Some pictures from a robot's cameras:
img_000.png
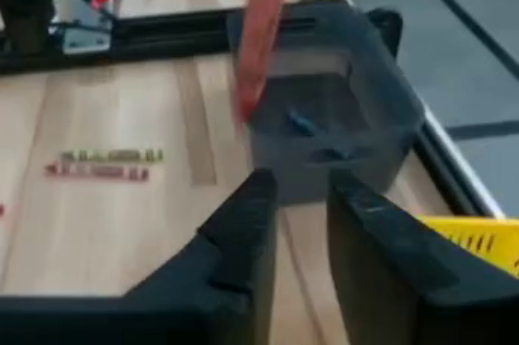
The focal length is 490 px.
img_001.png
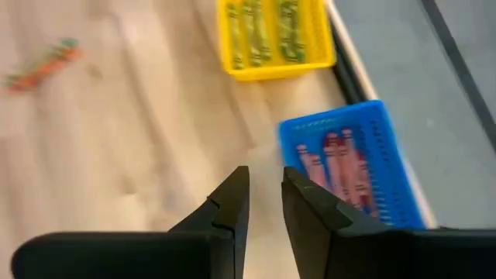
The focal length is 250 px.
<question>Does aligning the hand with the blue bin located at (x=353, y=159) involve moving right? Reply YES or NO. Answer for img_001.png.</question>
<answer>YES</answer>
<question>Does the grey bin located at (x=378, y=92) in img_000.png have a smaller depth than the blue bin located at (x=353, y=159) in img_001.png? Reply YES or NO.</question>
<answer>NO</answer>
